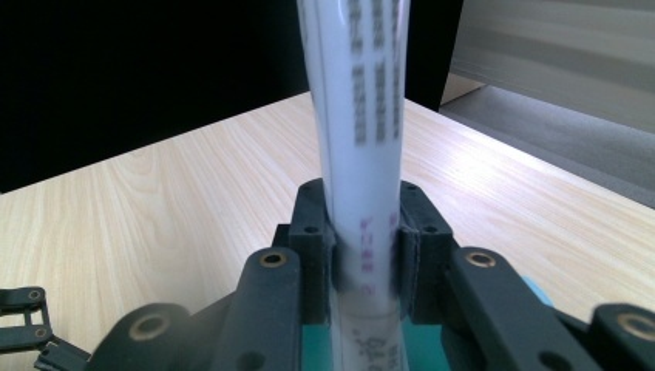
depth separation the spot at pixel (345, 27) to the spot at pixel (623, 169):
52.4 inches
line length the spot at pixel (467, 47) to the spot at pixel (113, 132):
56.4 inches
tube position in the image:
(359, 116)
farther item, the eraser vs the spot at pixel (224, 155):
not in frame
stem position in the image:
stem not found
